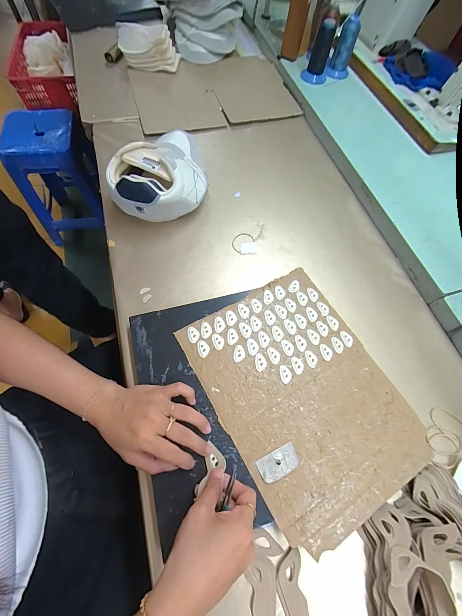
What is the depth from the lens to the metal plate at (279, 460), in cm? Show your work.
Opposite edges: (259, 474), (296, 454)
Actual span across the view ≈ 5.3 cm
Apparent span = √((296 − 259)² + (474 − 454)²) = 42 px
Focal length ≈ 260 px
Distance = focal length × actual span / apparent span = 260 × 5.3 / 42 = 32.8 cm
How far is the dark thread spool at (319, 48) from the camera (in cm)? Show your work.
Opposite edges: (335, 19), (308, 83)
Actual span across the view ≈ 17.9 cm
Apparent span = √((335 − 308)² + (83 − 19)²) = 69 px
Distance = focal length × actual span / apparent span = 260 × 17.9 / 69 = 67.4 cm
